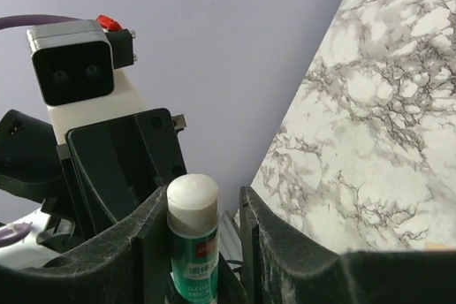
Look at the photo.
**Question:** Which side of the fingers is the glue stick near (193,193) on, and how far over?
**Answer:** Seen from the wrist camera, the glue stick is offset from the fingertips by 0.3 centimeters to the left.

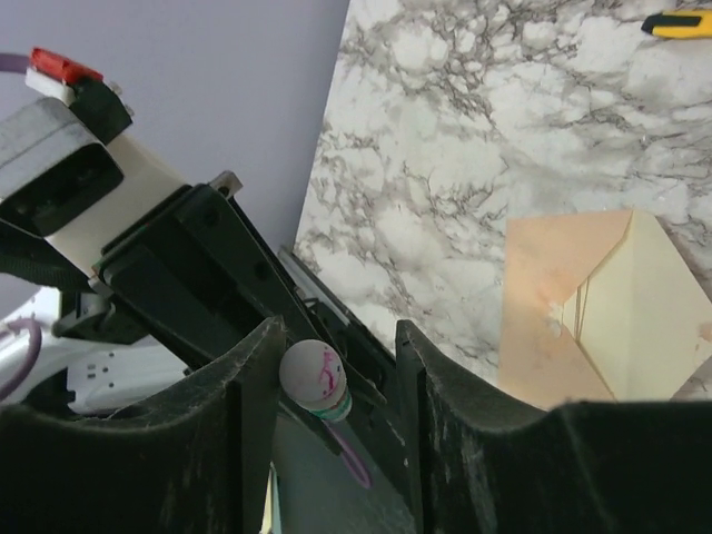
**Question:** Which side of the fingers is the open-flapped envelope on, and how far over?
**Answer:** Seen from the wrist camera, the open-flapped envelope is offset from the fingertips by 19.3 centimeters to the right.

